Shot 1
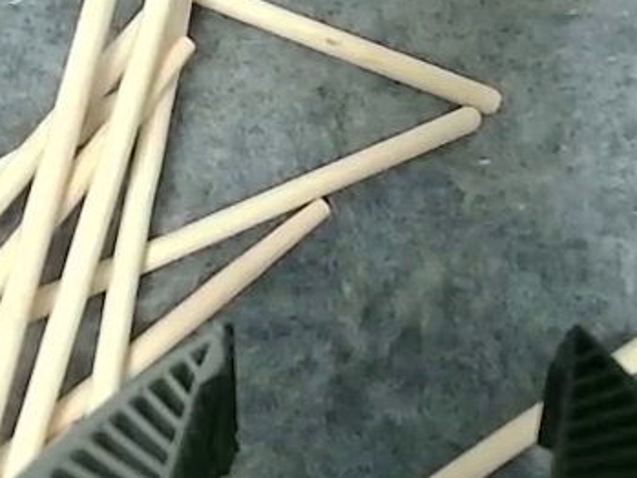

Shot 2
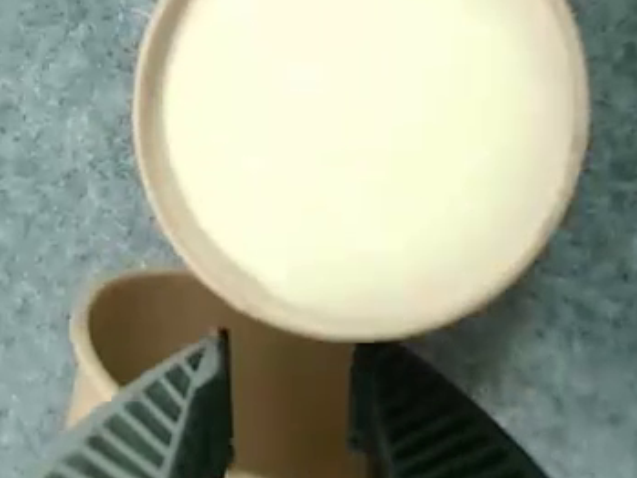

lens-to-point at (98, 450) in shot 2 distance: 4.0 inches
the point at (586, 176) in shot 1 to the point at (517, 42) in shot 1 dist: 1.1 inches
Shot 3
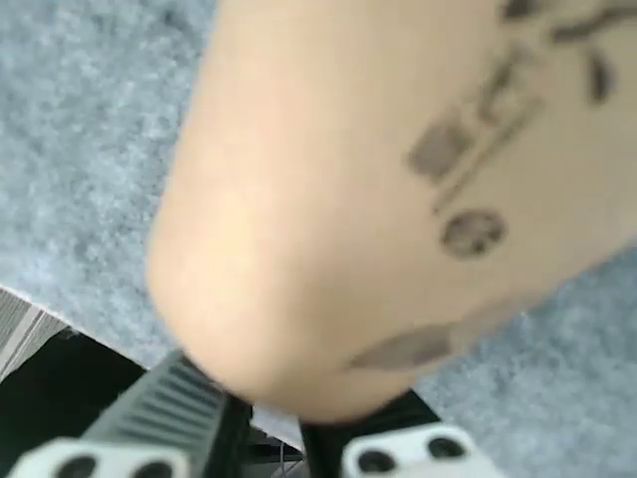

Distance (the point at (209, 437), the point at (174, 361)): 0.9 inches
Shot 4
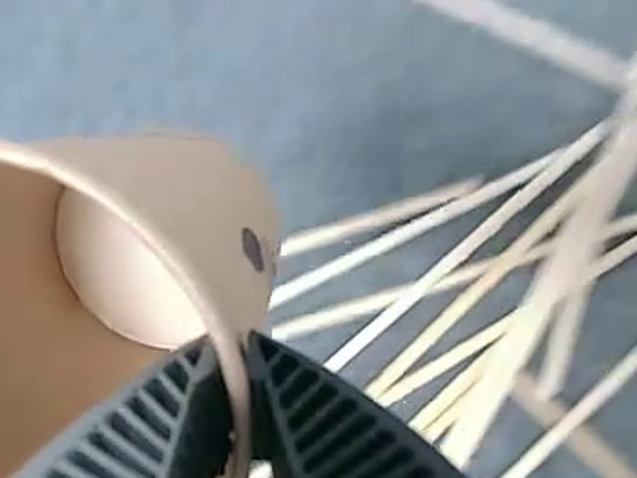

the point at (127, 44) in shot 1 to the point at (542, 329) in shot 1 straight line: 3.5 inches
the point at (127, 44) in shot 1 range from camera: 5.7 inches
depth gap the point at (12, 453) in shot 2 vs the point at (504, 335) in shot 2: 1.3 inches
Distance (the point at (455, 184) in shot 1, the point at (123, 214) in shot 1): 2.3 inches
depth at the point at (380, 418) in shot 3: 3.3 inches
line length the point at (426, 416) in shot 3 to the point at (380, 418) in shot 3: 0.3 inches
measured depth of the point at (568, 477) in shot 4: 11.8 inches
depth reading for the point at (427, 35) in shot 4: 13.0 inches
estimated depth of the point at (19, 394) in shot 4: 7.3 inches
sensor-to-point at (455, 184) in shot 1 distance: 5.9 inches
